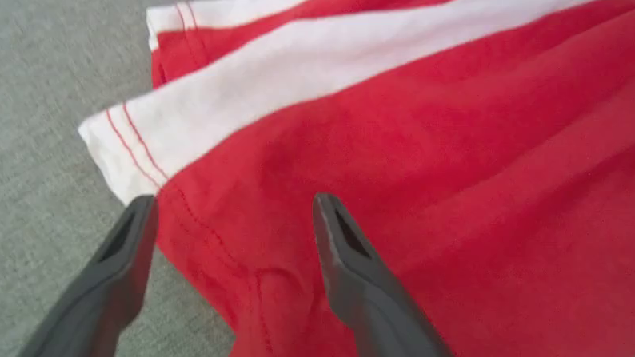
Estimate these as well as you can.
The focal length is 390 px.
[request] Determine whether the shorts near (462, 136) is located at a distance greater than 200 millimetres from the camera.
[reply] No.
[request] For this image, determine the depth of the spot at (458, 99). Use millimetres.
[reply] ~153 millimetres.
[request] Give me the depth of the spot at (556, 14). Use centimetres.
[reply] ~17.1 centimetres.
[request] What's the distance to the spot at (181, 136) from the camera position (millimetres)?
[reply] ~132 millimetres.
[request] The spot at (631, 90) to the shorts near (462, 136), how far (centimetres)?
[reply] ~7.2 centimetres.
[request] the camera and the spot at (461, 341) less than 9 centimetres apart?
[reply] No.
